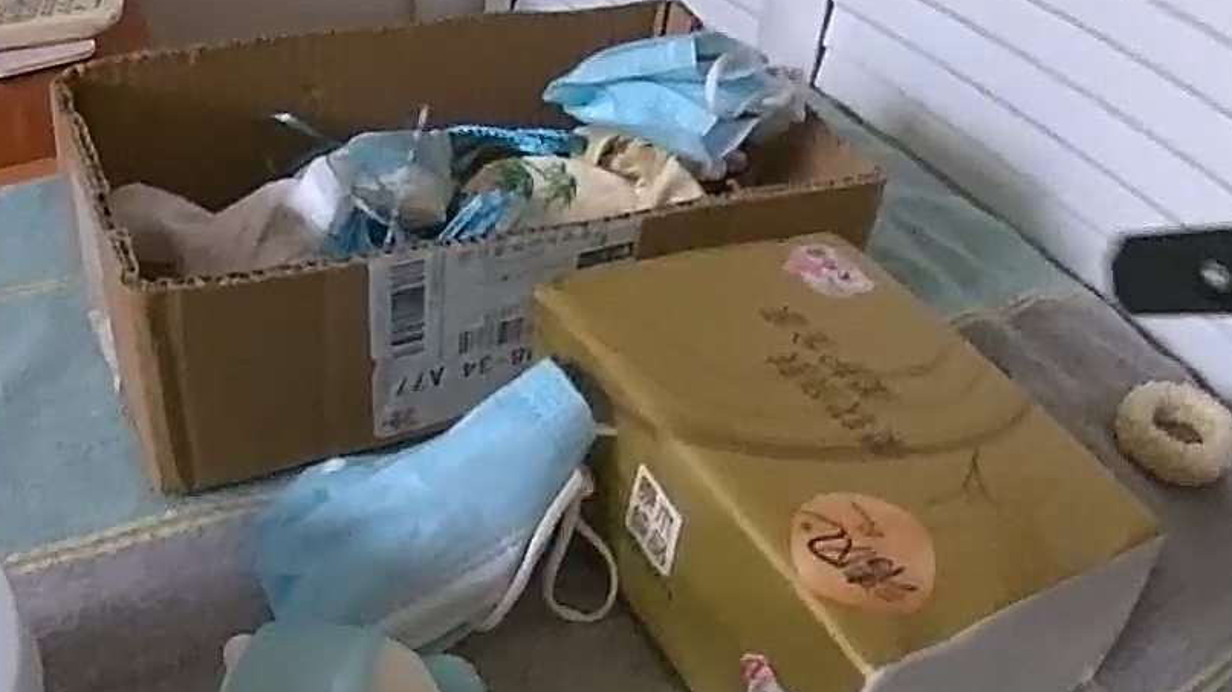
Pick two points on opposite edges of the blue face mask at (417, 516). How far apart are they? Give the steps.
Physical size ≈ 7.4 cm
Endpoints: (253, 547), (586, 486)
Apparent size = √((586 − 253)² + (547 − 486)²) = 339 px
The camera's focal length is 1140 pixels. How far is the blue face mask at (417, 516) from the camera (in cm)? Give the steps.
Distance = focal length × physical size ÷ apparent size = 1140 × 7.4 ÷ 339 = 24.9 cm
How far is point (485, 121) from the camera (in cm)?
40.3
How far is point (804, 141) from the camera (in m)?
0.355
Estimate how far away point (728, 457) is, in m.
0.228
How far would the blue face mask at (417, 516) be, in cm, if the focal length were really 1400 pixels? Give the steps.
Distance = focal length × physical size ÷ apparent size = 1400 × 7.4 ÷ 339 = 30.6 cm
